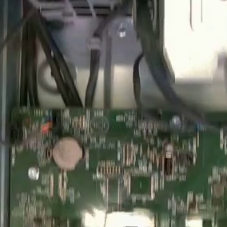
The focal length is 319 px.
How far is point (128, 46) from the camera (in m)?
0.22
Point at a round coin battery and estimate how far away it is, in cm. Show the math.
Location: (69, 152)
Edge pixels: (55, 164), (78, 141)
Apparent size = sqrt((78 - 55)^2 + (164 - 141)^2) = 33 px
Actual size: about 2.2 cm
Depth = focal length * actual size / apparent size = 319 * 2.2 / 33 = 21.3 cm
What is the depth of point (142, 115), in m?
0.21
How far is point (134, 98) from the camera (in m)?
0.22
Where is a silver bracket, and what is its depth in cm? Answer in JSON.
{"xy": [220, 11], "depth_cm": 12.8}
